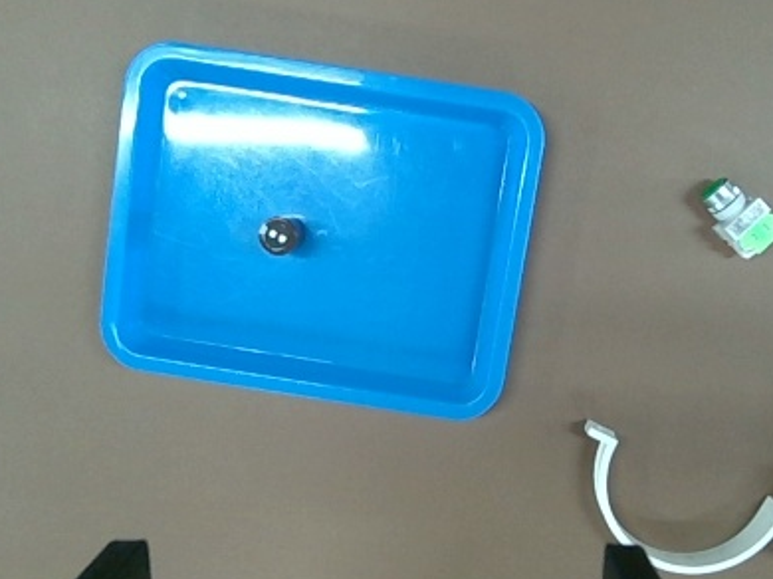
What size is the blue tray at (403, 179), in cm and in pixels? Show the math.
True span ≈ 33.2 cm
Edges: (114, 199), (523, 262)
Span in the image = sqrt((523 - 114)^2 + (262 - 199)^2) = 414 px
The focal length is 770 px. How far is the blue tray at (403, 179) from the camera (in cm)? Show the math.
Depth = focal length * true span / span in the image = 770 * 33.2 / 414 = 61.7 cm
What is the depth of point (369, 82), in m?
0.598
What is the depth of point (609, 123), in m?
0.626
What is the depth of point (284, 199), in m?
0.639
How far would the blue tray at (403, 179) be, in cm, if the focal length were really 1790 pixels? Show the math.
Depth = focal length * true span / span in the image = 1790 * 33.2 / 414 = 143.5 cm
